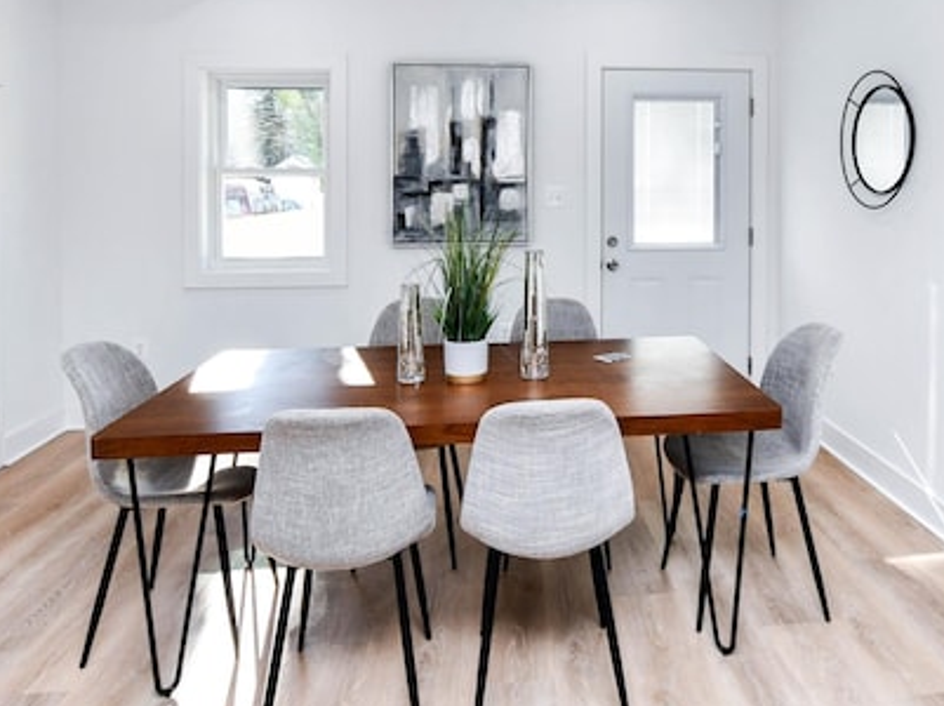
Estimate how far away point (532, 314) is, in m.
2.40
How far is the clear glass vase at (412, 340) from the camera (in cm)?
235.0
